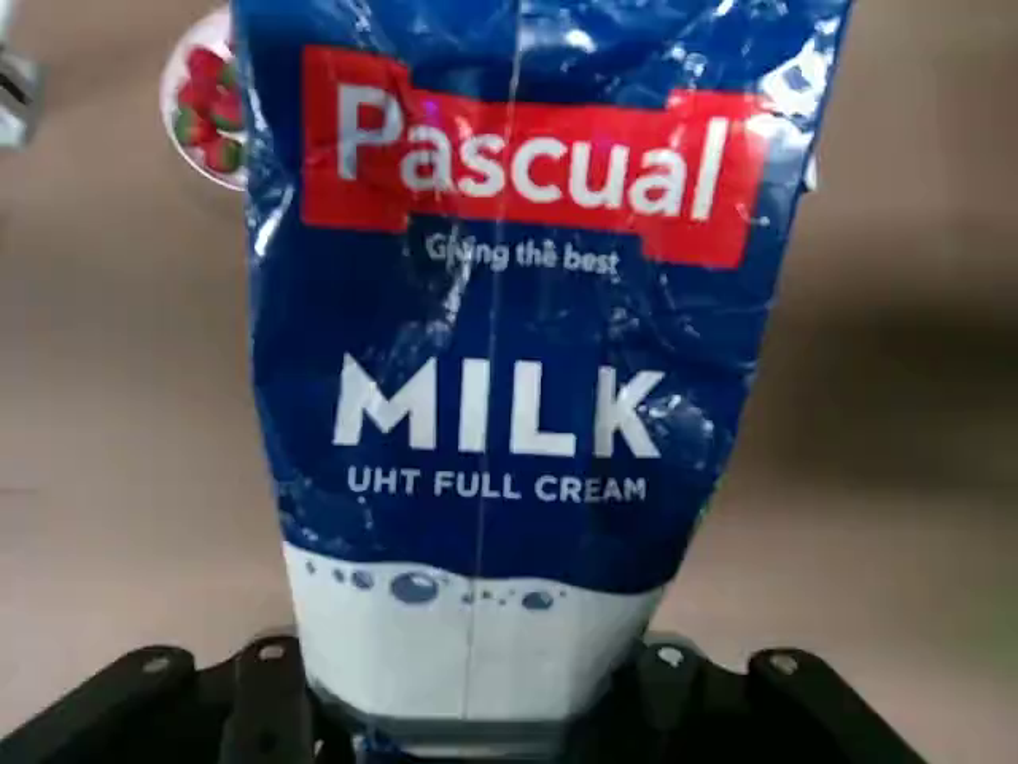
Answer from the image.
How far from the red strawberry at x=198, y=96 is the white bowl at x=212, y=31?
63 mm.
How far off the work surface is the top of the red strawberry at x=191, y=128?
23 mm.
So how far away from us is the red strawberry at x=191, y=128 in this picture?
512 mm.
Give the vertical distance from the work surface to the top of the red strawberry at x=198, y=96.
27 mm.
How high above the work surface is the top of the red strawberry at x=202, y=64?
26 mm.
